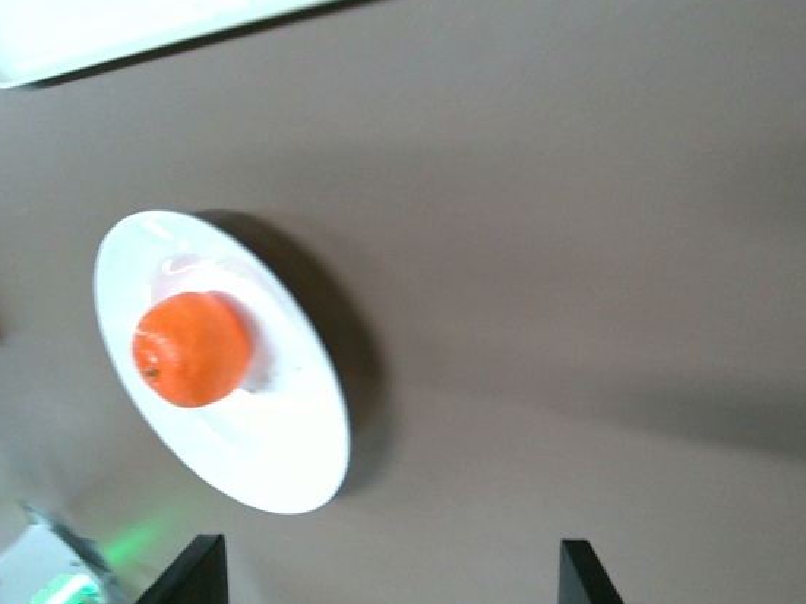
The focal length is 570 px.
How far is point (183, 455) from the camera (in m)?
0.42
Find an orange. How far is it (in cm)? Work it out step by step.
Location: (192, 350)
Opposite edges: (160, 301), (223, 396)
Apparent size = sqrt((223 - 160)**2 + (396 - 301)**2) = 114 px
True size ~ 6.8 cm
Distance from the camera = focal length * true size / apparent size = 570 * 6.8 / 114 = 34.0 cm
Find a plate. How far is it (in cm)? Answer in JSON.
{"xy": [271, 445], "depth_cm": 38.9}
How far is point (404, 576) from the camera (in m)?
0.40
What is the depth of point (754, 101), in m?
0.19
